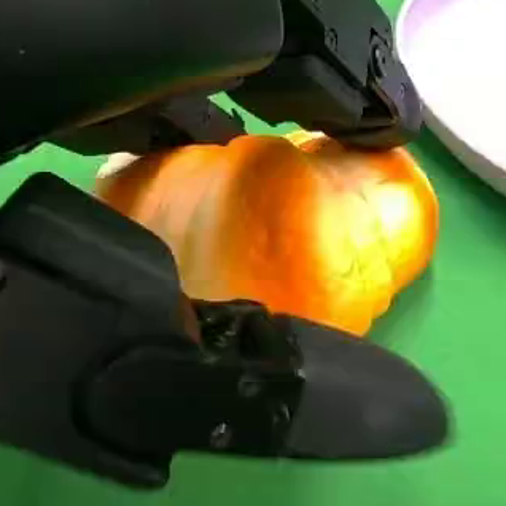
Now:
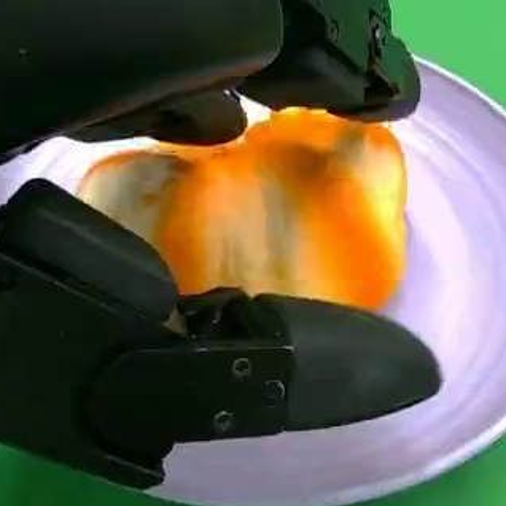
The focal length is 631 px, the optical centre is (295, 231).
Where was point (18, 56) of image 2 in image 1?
on the gripper
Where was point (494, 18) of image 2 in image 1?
out of view
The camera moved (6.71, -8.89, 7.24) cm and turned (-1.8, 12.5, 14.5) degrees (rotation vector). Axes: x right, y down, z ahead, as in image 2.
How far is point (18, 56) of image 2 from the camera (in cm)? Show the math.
Same point in image 1: it moves with the camera, so can't triangulate
Depth ≈ 6.1 cm
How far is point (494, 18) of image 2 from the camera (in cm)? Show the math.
Same point in image 1: out of view, so can't triangulate
Depth ≈ 33.1 cm
